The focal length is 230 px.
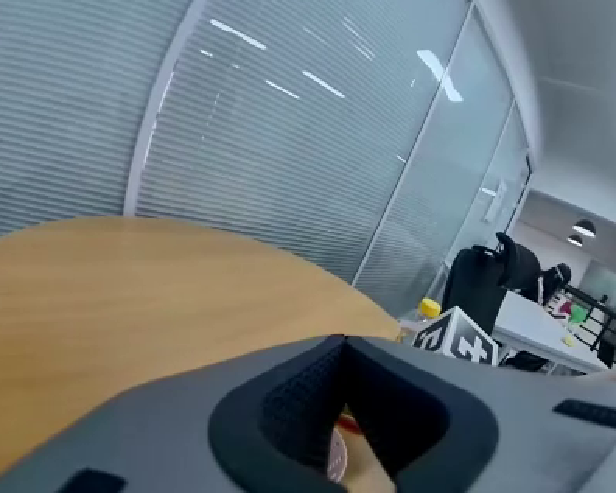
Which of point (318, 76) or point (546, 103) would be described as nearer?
point (318, 76)

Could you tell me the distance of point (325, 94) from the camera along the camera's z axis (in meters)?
0.750

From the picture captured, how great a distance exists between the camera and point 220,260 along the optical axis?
0.616 meters

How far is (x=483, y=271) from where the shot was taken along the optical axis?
2.012 feet

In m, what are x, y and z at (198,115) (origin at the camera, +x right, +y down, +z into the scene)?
(-0.341, -0.382, 0.626)

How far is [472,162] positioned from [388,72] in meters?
1.040

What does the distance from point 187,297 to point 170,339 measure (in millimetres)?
112

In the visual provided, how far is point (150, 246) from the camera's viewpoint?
0.548 m

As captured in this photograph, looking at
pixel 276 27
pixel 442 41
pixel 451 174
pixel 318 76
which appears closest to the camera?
pixel 276 27

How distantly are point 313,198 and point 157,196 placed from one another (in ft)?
1.854

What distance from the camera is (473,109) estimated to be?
112.6cm

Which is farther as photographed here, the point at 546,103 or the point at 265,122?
the point at 546,103

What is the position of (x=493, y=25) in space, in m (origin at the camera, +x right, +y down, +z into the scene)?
(1.142, -1.414, 0.827)

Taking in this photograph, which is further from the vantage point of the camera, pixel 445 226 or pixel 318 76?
pixel 445 226

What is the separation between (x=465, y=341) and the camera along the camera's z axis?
168 millimetres

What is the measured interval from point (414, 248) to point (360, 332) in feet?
3.719

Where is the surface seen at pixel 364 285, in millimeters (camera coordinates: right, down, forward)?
(340, 242, 1397)

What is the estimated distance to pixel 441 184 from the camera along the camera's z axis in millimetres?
1298

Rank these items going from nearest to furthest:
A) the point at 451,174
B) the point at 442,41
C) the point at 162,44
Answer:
the point at 162,44, the point at 442,41, the point at 451,174

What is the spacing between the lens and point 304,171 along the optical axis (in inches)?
34.47

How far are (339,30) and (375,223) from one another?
0.897 metres

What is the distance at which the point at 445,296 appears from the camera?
58.9 cm

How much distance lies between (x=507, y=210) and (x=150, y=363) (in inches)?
132.63
